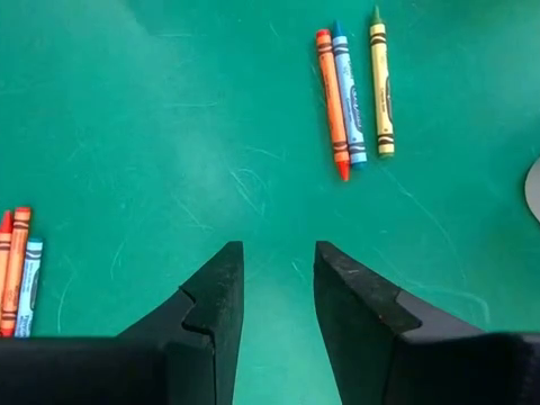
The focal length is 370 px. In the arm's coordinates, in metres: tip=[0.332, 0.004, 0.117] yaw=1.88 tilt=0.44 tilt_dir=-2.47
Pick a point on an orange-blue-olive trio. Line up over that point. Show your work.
Orange-blue-olive trio: pixel (349, 83)
Going straight down, the gripper lands at: (300, 238)
Error right in the image: about 0.031 m
Error up in the image: about 0.093 m
Image right, in the arm's axes = (cos(yaw), sin(yaw)) = (cos(1.88), sin(1.88)) = (-0.304, 0.953)
Image up, in the arm's axes = (-sin(yaw), cos(yaw)) = (-0.953, -0.304)
Move = error right * image right + error up * image up = 0.031 * (-0.304, 0.953) + 0.093 * (-0.953, -0.304) = (-0.098, 0.001) m
Target = tip + move = (0.332, 0.004) + (-0.098, 0.001) = (0.234, 0.005) m
Distance to move = sqrt((-0.098)^2 + 0.001^2) = 0.098 m
Lined up before the move (within 0.02 m)? 0.098 >= 0.02, so no
